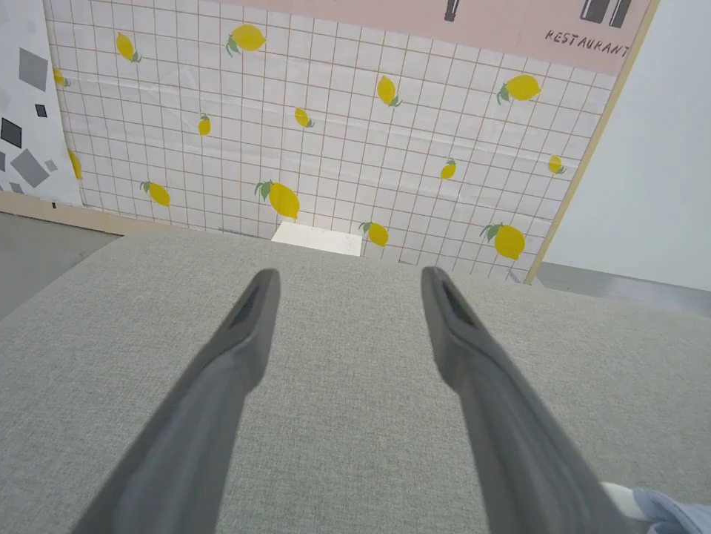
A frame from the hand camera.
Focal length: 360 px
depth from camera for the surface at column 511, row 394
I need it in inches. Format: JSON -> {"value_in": 2.8}
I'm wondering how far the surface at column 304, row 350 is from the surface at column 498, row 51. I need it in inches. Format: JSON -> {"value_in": 29.7}
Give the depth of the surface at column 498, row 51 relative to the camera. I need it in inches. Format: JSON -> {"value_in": 28.8}
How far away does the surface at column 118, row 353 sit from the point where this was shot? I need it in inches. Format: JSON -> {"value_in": 10.4}
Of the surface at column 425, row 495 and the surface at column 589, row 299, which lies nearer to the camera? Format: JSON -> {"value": "surface at column 425, row 495"}
